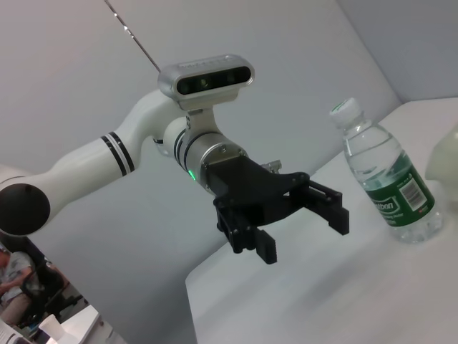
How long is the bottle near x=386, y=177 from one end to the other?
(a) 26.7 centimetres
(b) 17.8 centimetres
b
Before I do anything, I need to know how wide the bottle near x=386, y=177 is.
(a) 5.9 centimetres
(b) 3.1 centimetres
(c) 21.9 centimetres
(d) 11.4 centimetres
a
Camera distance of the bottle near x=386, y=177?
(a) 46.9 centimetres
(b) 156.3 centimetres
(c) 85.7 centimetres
a
